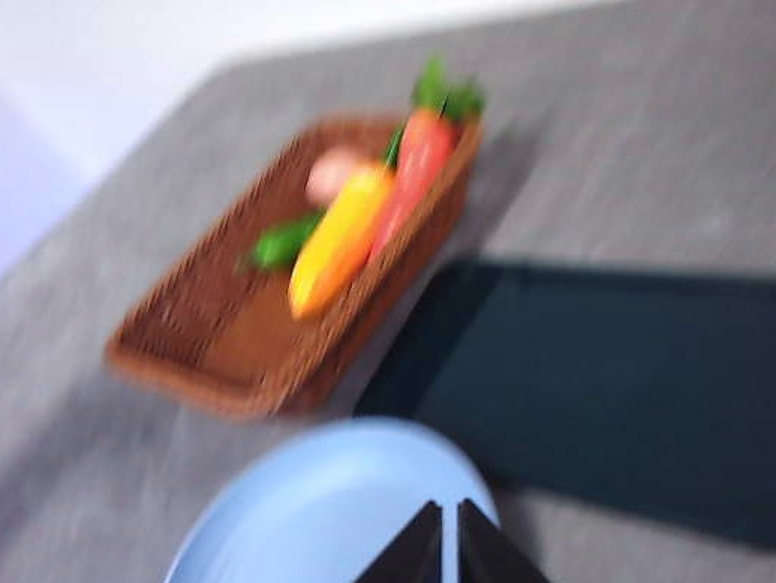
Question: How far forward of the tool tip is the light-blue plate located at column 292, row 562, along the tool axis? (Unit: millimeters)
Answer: Estimated 213 mm.

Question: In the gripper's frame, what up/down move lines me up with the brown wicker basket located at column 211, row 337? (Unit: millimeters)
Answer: Move the gripper 106 mm down.

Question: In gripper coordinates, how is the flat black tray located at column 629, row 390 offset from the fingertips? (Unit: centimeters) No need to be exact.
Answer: It's 10 cm to the right, 8 cm down and 24 cm forward.

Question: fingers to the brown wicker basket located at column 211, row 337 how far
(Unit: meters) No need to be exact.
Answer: I'd put it at 0.45 m.

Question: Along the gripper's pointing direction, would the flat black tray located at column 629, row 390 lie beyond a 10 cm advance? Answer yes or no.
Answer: Yes

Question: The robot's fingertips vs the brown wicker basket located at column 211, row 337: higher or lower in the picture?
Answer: The robot's fingertips are lower in the picture.

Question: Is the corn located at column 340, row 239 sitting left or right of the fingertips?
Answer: I'm going with left.

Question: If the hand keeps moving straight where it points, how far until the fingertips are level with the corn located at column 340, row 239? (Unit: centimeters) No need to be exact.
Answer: 37 cm.

